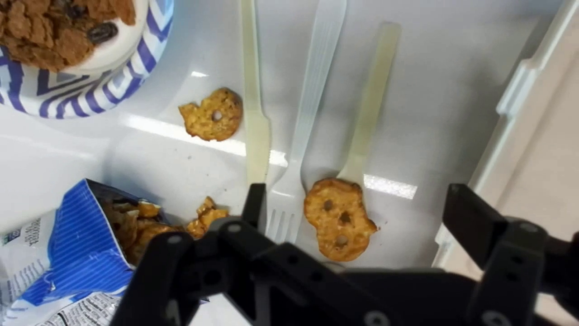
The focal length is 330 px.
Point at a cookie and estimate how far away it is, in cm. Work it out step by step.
Pixel: (334, 211)
Opposite edges: (315, 228), (365, 208)
Apparent size = √((365 − 315)² + (228 − 208)²) = 54 px
Actual size ≈ 3.6 cm
Depth = focal length × actual size / apparent size = 330 × 3.6 / 54 = 22.0 cm
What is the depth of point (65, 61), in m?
0.22
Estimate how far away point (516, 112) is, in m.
0.21
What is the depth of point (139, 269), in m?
0.10
